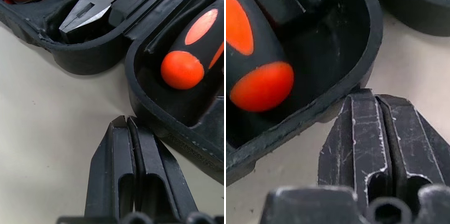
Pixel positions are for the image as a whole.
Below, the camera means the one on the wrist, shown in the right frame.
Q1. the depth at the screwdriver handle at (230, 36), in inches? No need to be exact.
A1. 4 inches

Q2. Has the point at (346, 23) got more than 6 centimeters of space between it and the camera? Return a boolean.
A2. true

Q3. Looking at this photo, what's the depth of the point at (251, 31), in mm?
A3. 112 millimeters

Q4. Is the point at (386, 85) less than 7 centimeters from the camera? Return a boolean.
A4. false

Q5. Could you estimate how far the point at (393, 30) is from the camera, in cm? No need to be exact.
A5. 14 centimeters

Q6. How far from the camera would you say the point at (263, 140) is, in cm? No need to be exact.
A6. 9 centimeters

